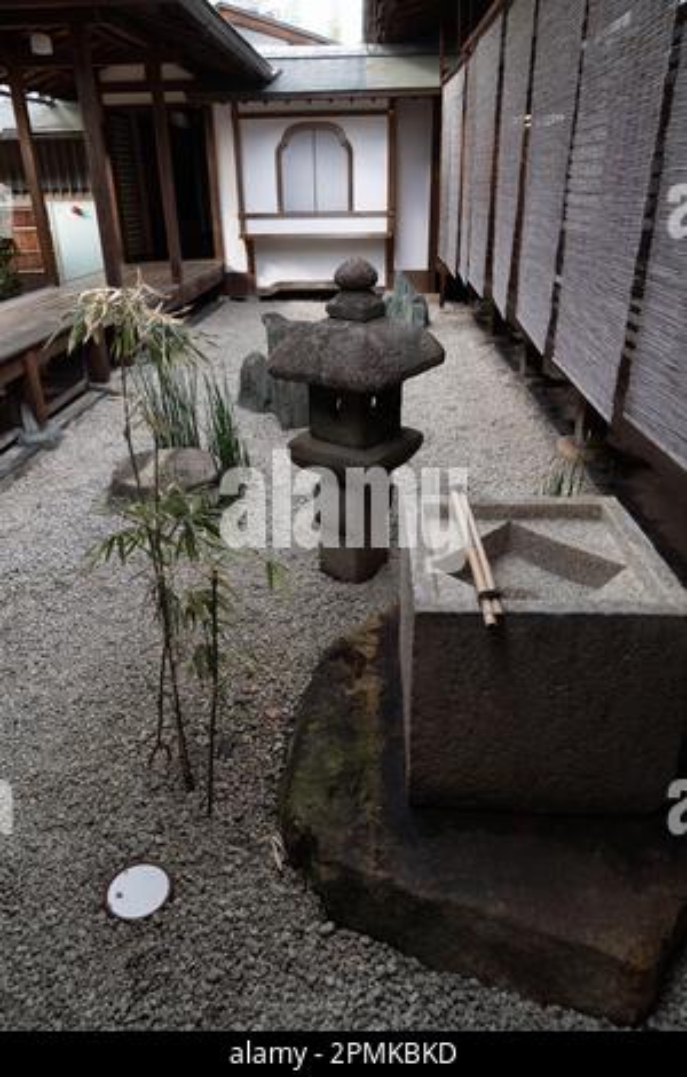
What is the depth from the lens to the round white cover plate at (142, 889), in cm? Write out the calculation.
Edge pixels: (106, 892), (170, 892)
Actual size across the view ≈ 18.3 cm
Size in the image = 170 - 106 = 64 px
Focal length ≈ 730 px
Distance = focal length * actual size / size in the image = 730 * 18.3 / 64 = 208.7 cm
